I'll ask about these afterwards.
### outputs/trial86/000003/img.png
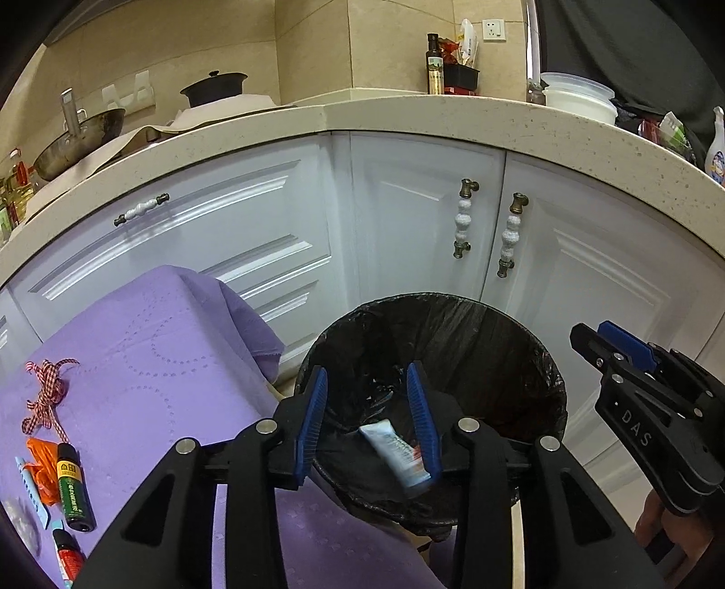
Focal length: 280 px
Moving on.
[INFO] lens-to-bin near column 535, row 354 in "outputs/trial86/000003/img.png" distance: 10.6 inches
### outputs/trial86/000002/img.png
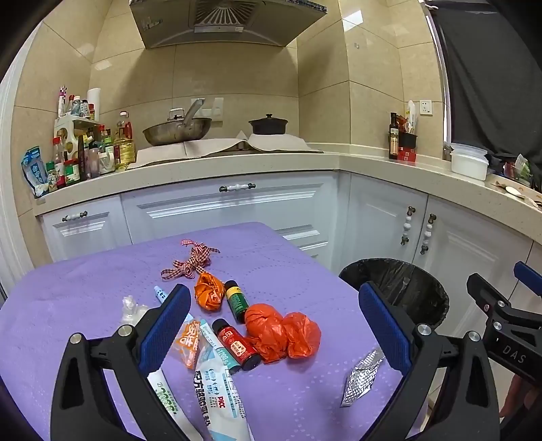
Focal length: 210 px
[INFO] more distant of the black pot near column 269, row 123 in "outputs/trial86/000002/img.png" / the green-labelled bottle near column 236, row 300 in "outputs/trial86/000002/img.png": the black pot
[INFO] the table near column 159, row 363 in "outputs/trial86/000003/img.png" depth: 7.1 inches
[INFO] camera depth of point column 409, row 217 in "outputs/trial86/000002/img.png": 19.5 inches
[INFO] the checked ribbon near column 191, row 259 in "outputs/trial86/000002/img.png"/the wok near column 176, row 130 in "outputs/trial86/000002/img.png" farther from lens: the wok
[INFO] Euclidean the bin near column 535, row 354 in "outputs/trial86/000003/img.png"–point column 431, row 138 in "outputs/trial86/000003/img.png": 12.8 inches
